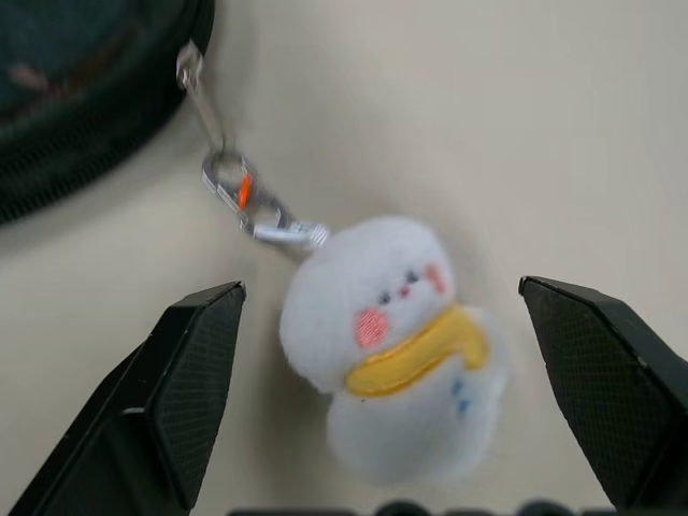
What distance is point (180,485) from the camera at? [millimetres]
65 mm.
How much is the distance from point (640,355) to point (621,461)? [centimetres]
1.8 cm.
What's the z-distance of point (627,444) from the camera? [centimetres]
6.6 cm.
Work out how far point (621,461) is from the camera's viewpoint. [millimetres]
67 mm.
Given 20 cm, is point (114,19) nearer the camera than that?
Yes.
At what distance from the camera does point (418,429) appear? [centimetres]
9.6 cm.
